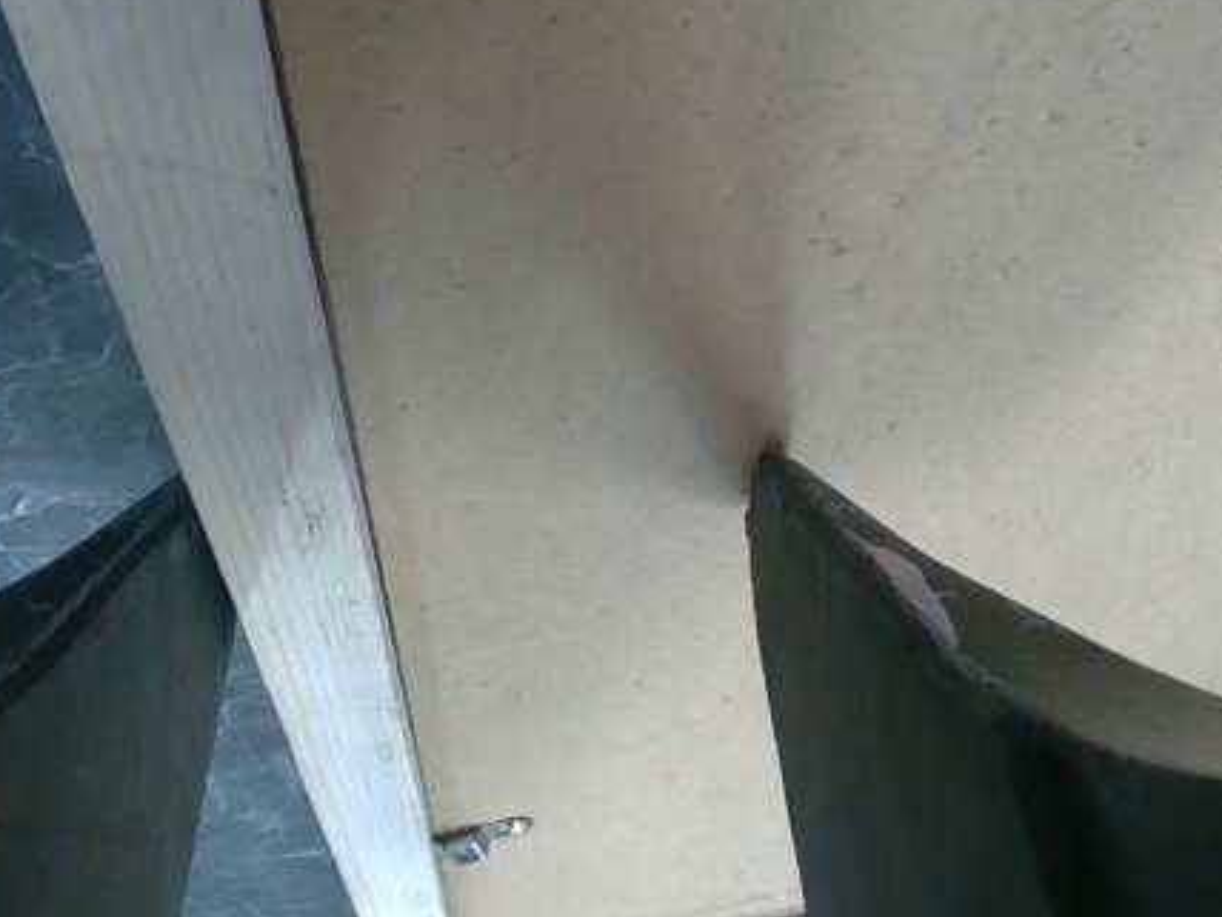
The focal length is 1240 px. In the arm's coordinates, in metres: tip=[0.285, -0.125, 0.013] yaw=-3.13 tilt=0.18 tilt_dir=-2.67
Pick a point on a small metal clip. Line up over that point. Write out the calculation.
Small metal clip: at (466, 847)
Where the gripper would land: (491, 484)
Error right in the picture ≈ -0.006 m
Error up in the picture ≈ -0.103 m
Picture right, in the arm's axes = (cos(yaw), sin(yaw)) = (cos(-3.13), sin(-3.13)) = (-1.000, -0.012)
Picture up, in the arm's axes = (-sin(yaw), cos(yaw)) = (0.012, -1.000)
Move = error right × picture right + error up × picture up = -0.006 × (-1.000, -0.012) + (-0.103) × (0.012, -1.000) = (0.005, 0.103) m
Target = tip + move = (0.285, -0.125) + (0.005, 0.103) = (0.290, -0.022) m
Length of the move = √(0.005² + 0.103²) = 0.103 m
Lined up to begin with (within 0.02 m)? 0.103 ≥ 0.02, so no
